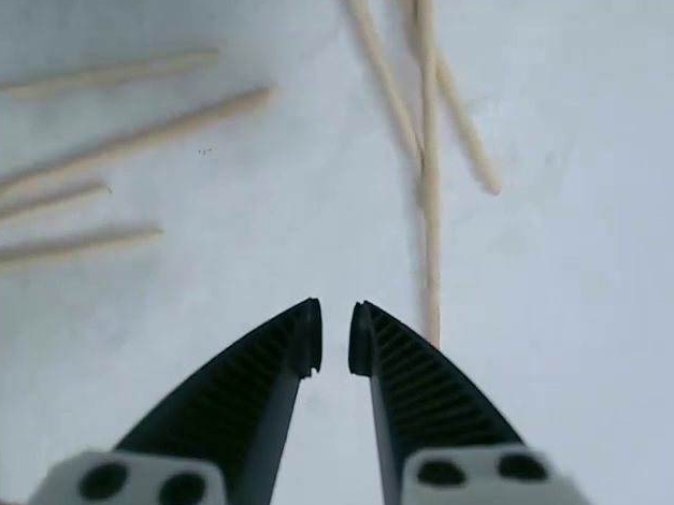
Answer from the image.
- Work out how far the surface at [436, 262] is from the camera's viewpoint.
- 0.21 metres
- From the camera, how far is the surface at [223, 234]?
- 0.18 metres
- the depth at the surface at [556, 304]?
- 0.23 metres
